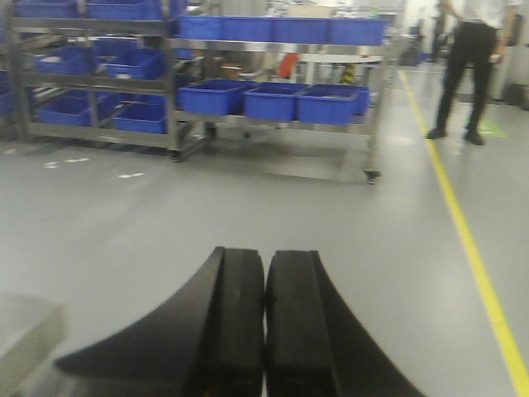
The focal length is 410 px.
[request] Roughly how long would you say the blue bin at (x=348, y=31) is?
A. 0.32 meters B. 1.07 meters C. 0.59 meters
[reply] A. 0.32 meters
